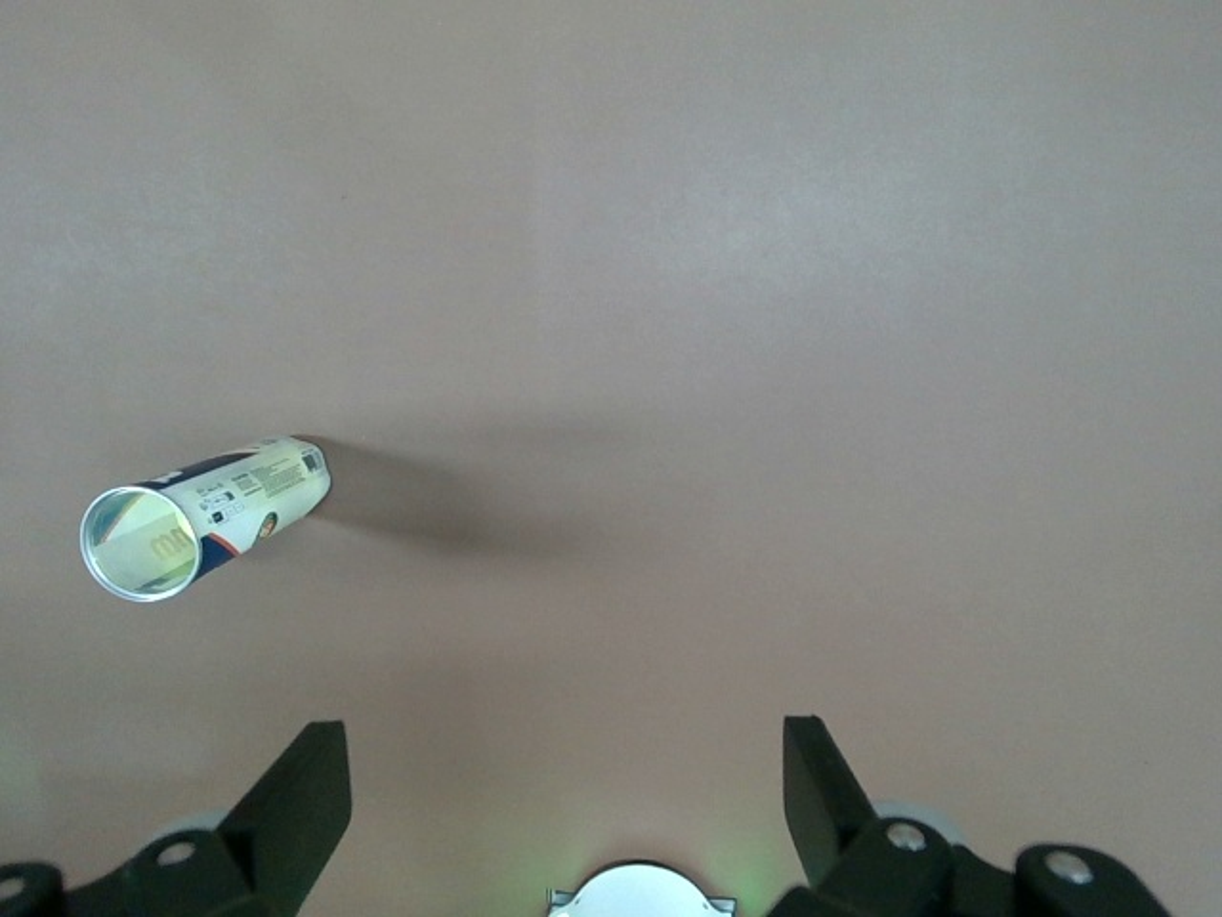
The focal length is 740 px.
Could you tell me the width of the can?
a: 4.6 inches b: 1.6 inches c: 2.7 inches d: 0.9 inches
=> c: 2.7 inches
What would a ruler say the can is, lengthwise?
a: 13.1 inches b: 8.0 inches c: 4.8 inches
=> b: 8.0 inches
